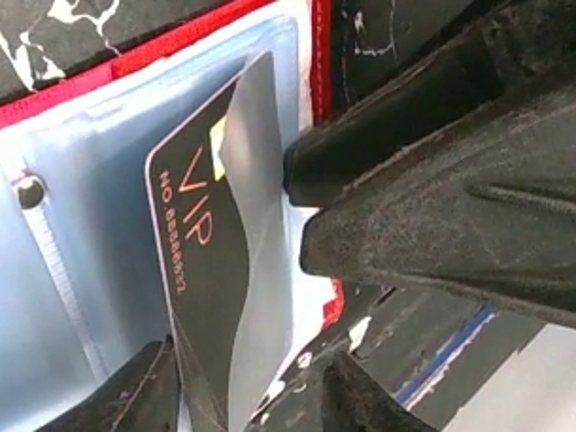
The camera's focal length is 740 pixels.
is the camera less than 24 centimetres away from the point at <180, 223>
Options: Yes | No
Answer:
Yes
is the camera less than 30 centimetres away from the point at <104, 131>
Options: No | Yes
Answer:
Yes
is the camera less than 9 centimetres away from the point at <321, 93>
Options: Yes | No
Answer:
No
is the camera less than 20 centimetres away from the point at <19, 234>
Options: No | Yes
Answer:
Yes
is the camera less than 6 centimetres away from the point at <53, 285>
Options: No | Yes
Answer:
No
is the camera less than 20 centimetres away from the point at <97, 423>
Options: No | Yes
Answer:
Yes
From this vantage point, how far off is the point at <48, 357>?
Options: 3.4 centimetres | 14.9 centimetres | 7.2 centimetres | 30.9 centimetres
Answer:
14.9 centimetres
